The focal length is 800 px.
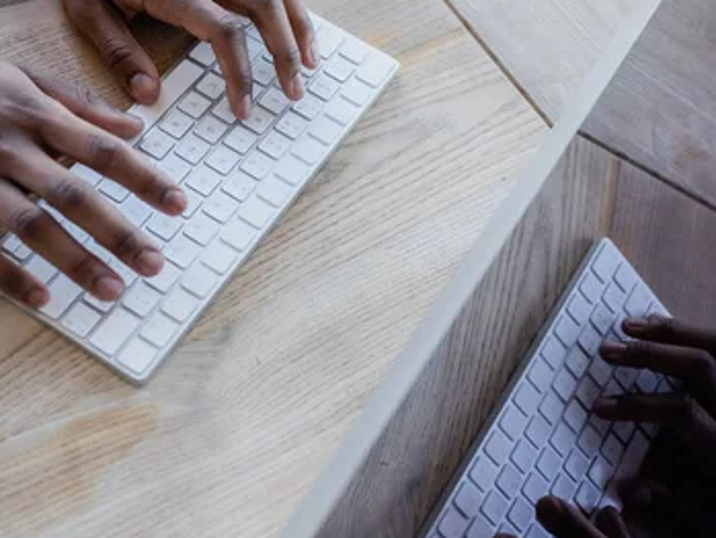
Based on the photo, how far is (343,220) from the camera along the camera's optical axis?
1.96ft

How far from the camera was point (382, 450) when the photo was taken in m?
0.51

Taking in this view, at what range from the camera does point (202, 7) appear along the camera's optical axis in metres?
0.63

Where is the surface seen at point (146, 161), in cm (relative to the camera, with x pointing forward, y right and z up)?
(57, -15, 8)

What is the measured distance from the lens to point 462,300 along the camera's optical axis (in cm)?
37

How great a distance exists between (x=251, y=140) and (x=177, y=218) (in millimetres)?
88

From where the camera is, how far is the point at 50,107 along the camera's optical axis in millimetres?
570

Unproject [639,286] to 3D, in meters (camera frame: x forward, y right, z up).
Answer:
(0.58, 0.20, -0.01)

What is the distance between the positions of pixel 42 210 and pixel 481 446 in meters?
0.33

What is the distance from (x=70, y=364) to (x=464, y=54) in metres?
0.41

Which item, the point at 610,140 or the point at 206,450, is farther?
the point at 610,140

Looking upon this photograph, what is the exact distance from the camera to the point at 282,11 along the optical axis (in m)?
0.63

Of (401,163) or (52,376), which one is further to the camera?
(401,163)

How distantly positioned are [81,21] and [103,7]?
2cm

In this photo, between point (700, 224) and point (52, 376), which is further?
point (700, 224)

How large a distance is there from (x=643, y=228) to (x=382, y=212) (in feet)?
0.65

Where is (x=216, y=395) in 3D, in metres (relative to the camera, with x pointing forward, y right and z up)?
(0.53, -0.09, -0.08)

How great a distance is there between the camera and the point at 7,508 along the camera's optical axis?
48 cm

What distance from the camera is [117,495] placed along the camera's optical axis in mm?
492

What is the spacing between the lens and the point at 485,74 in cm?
68

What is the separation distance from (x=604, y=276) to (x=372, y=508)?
23 cm
